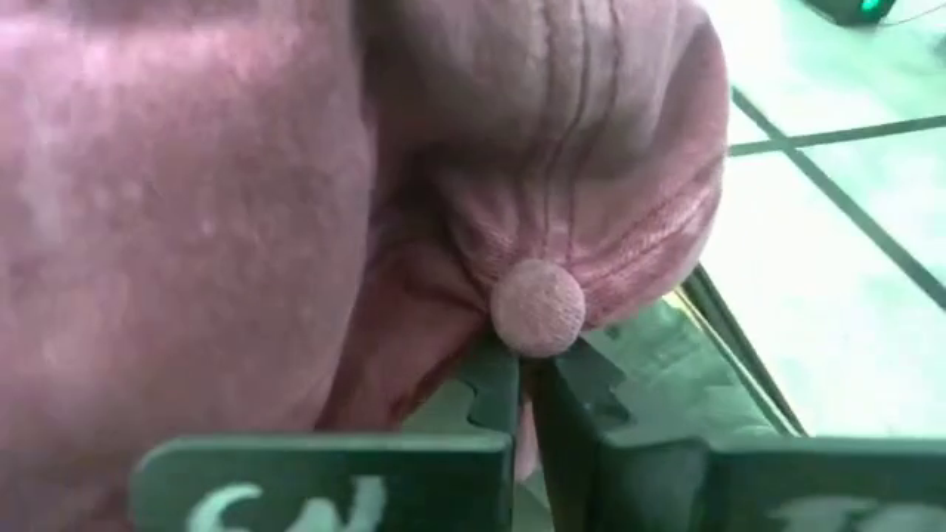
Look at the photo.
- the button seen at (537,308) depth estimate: 9 centimetres
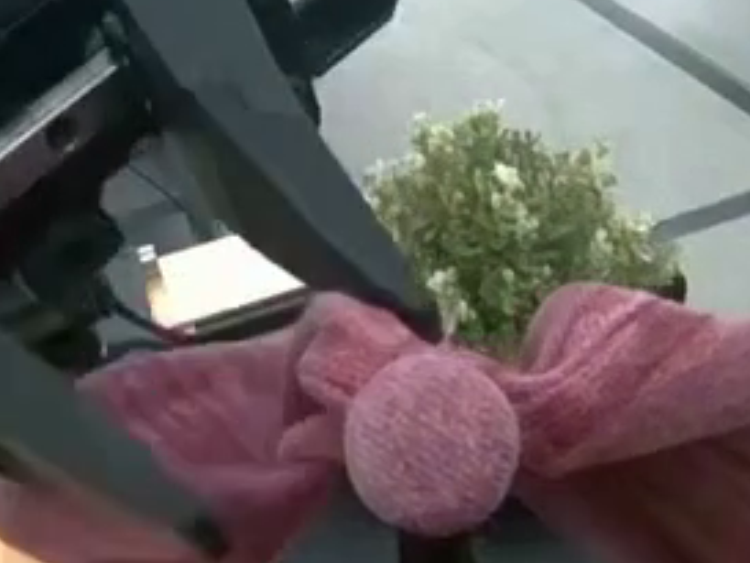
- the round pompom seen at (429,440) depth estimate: 9 centimetres
